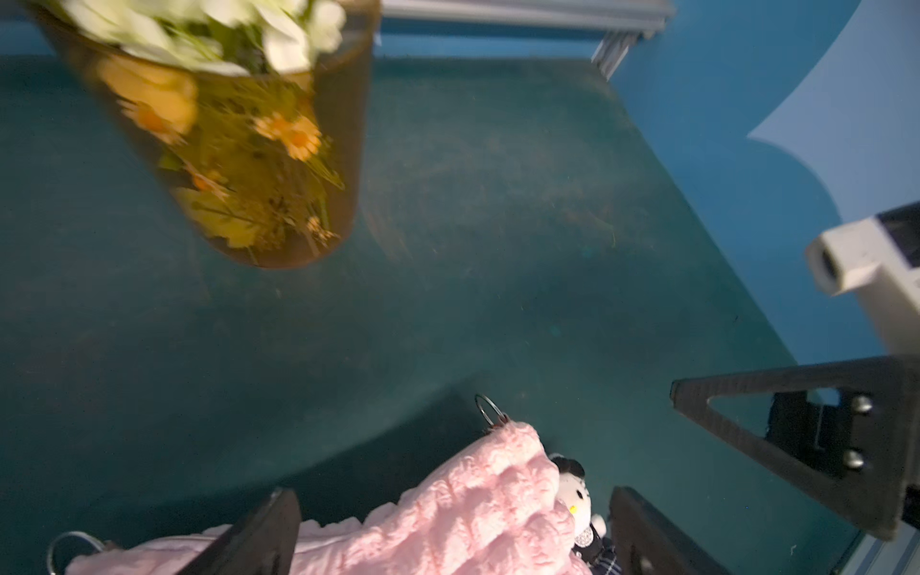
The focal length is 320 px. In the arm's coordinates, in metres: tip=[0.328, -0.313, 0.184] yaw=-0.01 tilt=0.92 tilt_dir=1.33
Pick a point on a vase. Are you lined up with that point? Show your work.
Vase: at (247, 144)
Where the gripper would land if lowered vertically: (389, 476)
Gap right in the picture ≈ -0.099 m
Gap up in the picture ≈ 0.150 m
Picture right, in the arm's axes = (cos(yaw), sin(yaw)) = (cos(-0.01), sin(-0.01)) = (1.000, -0.010)
Picture up, in the arm's axes = (-sin(yaw), cos(yaw)) = (0.010, 1.000)
Move = gap right × picture right + gap up × picture up = -0.099 × (1.000, -0.010) + 0.150 × (0.010, 1.000) = (-0.098, 0.151) m
Goal = tip + move = (0.328, -0.313) + (-0.098, 0.151) = (0.230, -0.162) m
Length of the move = √((-0.098)² + 0.151²) = 0.180 m
Lined up (within 0.02 m)? 0.180 ≥ 0.02, so no
